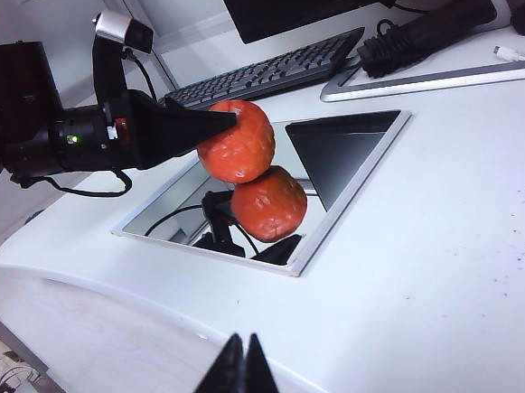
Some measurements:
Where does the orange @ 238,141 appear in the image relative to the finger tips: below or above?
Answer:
above
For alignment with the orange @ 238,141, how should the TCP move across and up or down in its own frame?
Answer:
left 35 mm, down 70 mm
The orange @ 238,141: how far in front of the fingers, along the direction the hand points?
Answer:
around 249 mm
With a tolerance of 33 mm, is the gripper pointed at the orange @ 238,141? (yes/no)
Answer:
no
